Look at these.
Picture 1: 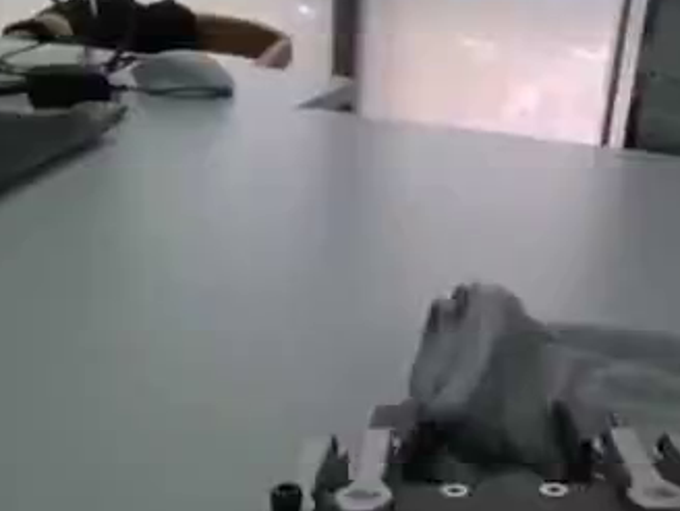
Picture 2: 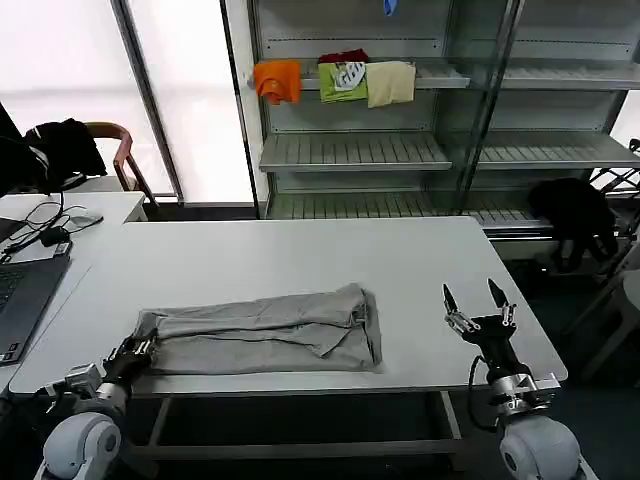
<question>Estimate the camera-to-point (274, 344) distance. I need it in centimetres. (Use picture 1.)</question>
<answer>28.1 centimetres</answer>
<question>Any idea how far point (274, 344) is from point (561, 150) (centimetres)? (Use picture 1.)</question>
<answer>38.7 centimetres</answer>
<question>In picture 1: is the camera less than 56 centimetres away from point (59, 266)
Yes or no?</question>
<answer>yes</answer>
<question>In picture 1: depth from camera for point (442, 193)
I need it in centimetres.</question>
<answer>45.9 centimetres</answer>
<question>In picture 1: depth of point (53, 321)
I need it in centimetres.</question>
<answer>29.6 centimetres</answer>
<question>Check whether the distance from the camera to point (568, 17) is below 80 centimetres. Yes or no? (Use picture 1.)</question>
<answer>no</answer>
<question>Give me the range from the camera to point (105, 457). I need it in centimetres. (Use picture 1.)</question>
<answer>21.8 centimetres</answer>
